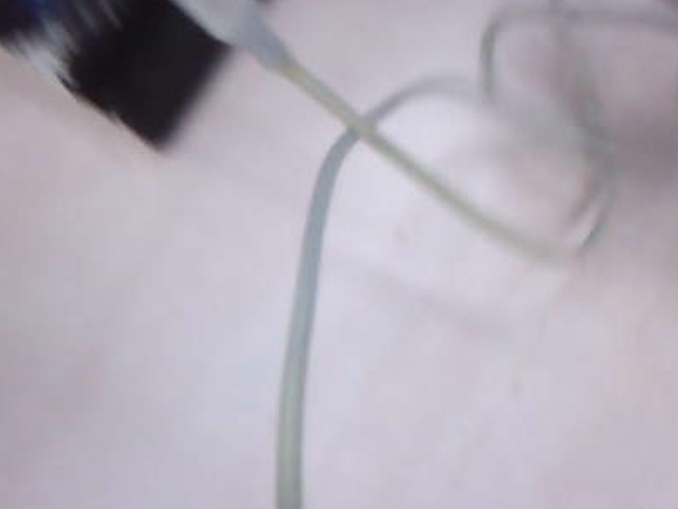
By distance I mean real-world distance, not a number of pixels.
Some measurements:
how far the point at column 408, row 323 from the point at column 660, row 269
80 mm
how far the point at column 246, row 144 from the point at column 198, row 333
66 mm
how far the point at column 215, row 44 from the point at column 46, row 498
163 mm
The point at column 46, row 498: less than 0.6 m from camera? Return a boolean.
True
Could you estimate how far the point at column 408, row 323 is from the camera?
248 mm
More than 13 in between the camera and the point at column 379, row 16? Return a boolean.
False
